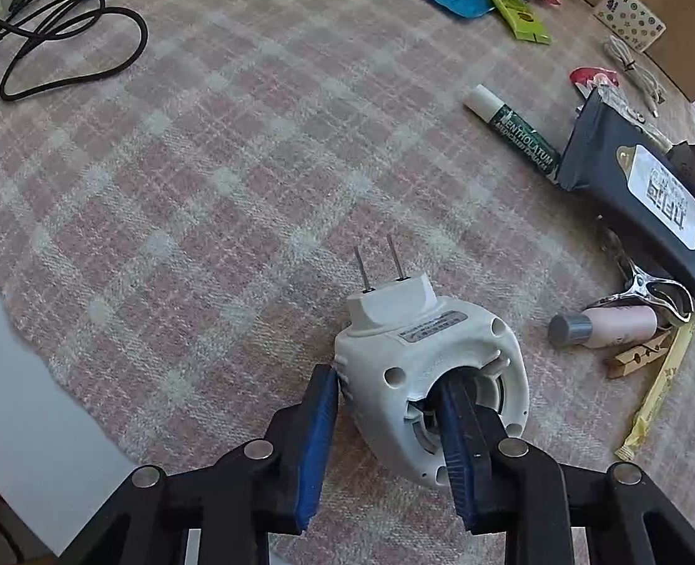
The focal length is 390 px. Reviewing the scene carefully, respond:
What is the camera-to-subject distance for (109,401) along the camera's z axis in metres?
0.123

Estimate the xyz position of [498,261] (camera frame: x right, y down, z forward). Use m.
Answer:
(0.069, -0.009, 0.167)

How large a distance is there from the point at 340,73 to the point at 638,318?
203mm

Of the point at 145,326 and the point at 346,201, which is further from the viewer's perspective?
the point at 346,201

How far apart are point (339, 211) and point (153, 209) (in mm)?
80

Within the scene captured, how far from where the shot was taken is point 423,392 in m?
0.103

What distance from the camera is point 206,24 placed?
6.93 inches

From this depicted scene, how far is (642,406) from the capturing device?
0.501 ft

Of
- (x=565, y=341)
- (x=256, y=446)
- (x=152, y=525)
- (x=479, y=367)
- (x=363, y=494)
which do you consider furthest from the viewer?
(x=565, y=341)

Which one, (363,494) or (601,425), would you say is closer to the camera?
(363,494)

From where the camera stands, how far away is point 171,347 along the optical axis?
0.133 m

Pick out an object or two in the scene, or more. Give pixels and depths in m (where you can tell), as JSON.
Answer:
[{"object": "black cord", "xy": [62, 33]}, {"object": "pink bottle", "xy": [612, 328], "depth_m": 0.152}, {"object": "clothespin", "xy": [640, 354], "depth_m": 0.157}, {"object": "lip-balm tube", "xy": [518, 130], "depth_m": 0.177}, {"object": "dark wipes pack", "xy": [649, 201], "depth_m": 0.160}]

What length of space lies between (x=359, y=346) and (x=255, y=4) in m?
0.213

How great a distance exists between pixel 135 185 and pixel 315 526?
157mm

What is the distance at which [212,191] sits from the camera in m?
0.152

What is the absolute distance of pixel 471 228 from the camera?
16.8cm

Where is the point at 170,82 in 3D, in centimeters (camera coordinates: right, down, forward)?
(-9.3, -10.0, 16.2)

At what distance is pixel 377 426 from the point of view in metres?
0.104
